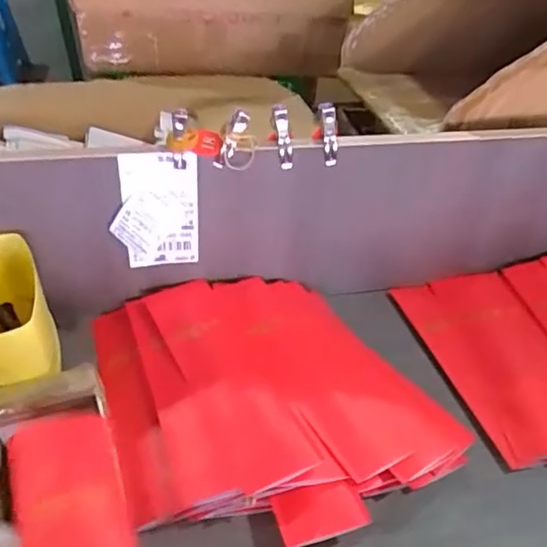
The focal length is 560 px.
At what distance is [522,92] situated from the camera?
0.686 meters

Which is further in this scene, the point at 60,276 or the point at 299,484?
the point at 60,276

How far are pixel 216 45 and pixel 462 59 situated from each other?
1.568 ft

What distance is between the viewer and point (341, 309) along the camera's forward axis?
69.4cm

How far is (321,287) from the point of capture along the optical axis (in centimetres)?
69.4

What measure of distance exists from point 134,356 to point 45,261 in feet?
0.477

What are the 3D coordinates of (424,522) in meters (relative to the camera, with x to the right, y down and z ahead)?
(0.135, 0.227, 0.480)

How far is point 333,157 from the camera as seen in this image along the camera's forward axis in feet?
1.997

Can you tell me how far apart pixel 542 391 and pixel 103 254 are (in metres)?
0.498

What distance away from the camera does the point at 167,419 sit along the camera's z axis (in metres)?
0.526

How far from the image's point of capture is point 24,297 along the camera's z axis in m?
0.617

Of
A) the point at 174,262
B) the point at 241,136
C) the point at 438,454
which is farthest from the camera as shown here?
the point at 174,262

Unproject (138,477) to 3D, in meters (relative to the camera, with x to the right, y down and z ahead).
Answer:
(-0.125, 0.191, 0.500)

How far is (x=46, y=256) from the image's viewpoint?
2.024 feet

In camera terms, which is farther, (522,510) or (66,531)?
(522,510)

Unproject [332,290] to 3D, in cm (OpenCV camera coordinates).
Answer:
(7.2, 2.8, 69.7)

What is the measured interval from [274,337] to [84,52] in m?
0.878

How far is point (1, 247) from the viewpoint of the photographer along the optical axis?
58.8 cm

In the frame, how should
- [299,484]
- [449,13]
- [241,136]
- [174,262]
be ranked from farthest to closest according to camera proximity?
1. [449,13]
2. [174,262]
3. [241,136]
4. [299,484]

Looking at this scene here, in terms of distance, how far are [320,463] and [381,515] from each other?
3.12 inches

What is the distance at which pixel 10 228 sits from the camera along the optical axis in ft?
1.931

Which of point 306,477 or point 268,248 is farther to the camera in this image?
point 268,248

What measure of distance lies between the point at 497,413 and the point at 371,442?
6.18 inches
